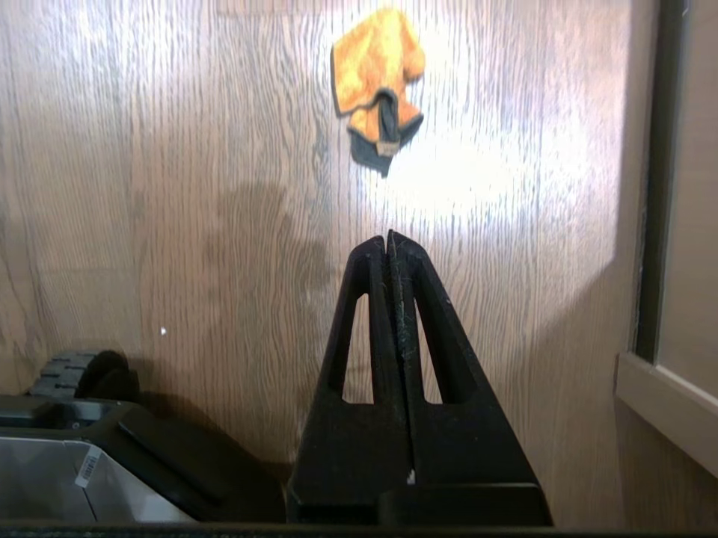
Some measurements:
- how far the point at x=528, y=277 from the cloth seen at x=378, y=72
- 30.9 cm.
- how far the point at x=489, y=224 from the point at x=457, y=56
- 20.3 cm.
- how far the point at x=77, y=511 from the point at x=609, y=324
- 61.3 cm.
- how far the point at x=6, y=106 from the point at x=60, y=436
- 43.1 cm.
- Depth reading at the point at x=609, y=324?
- 61.4 cm.
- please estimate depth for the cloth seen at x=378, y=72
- 50.6 cm.
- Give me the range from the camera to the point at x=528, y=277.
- 60.2 cm.
